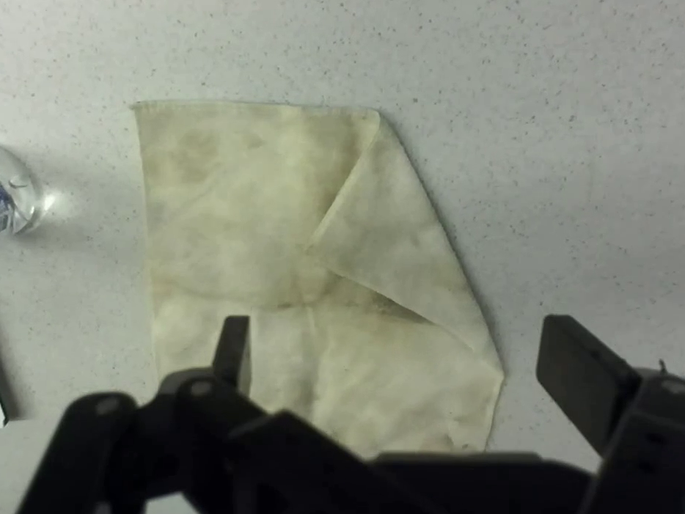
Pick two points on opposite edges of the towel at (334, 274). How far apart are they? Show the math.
Physical size ~ 23.8 cm
Endpoints: (151, 289), (459, 264)
Size in the image = sqrt((459 - 151)**2 + (289 - 264)**2) = 309 px
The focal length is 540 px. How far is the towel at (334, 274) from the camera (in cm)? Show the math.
Depth = focal length * physical size / size in the image = 540 * 23.8 / 309 = 41.6 cm
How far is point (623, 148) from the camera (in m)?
0.35
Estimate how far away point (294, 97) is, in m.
0.36
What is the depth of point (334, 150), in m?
0.37
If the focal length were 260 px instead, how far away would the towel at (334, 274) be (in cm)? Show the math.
Depth = focal length * physical size / size in the image = 260 * 23.8 / 309 = 20.0 cm
